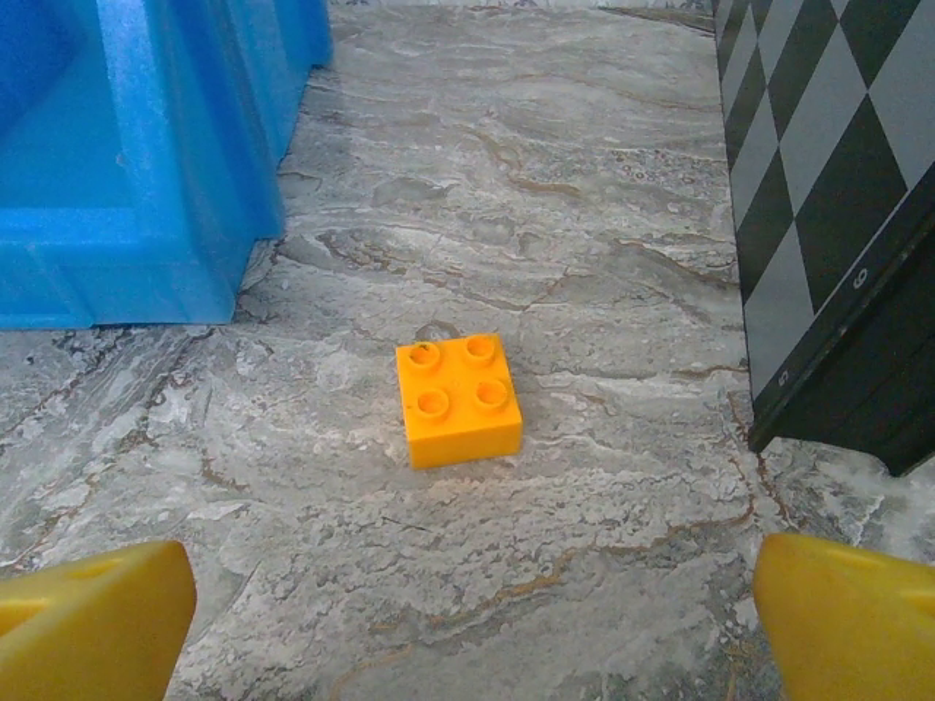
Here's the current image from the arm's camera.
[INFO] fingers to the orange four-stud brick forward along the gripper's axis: 2.7 inches
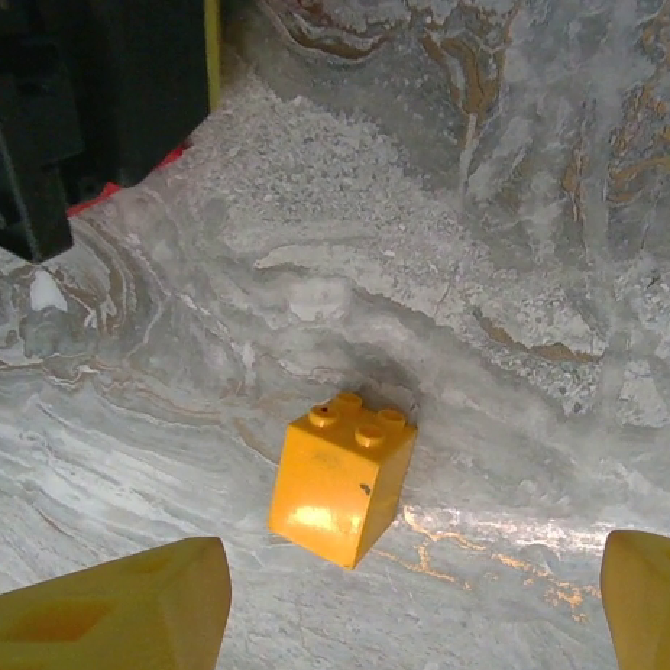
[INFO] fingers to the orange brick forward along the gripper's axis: 2.5 inches
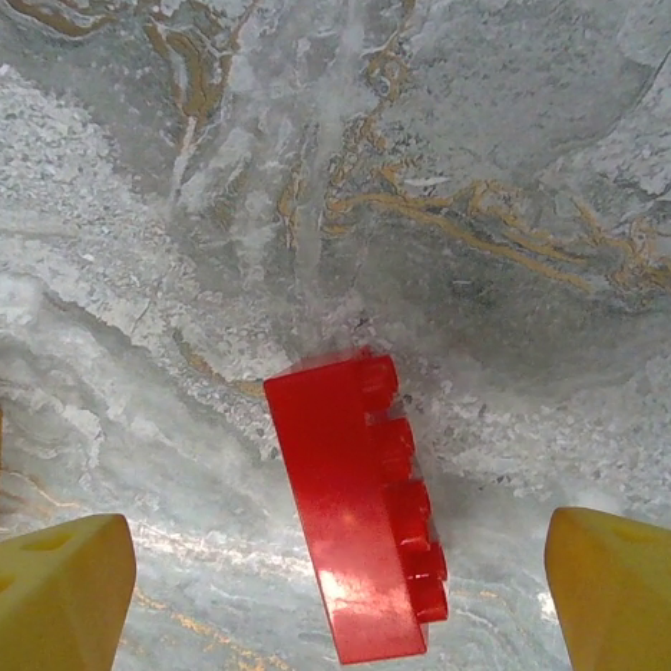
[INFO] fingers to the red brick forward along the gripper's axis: 0.7 inches
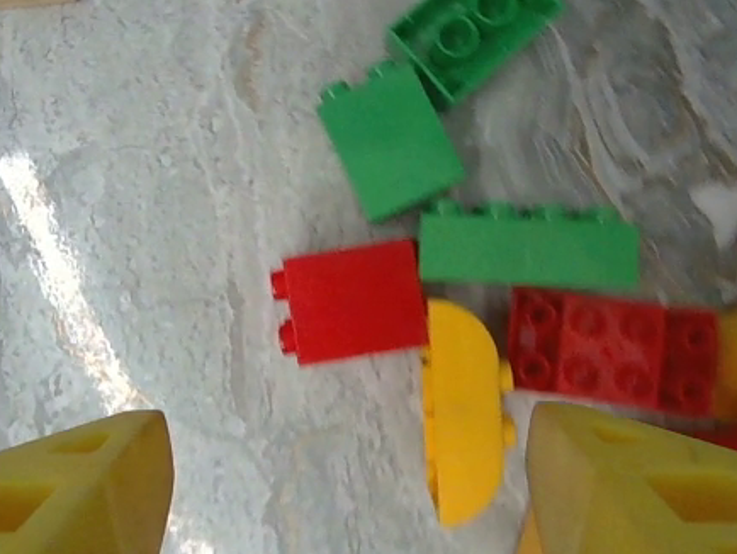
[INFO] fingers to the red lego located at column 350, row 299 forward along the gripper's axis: 3.6 inches
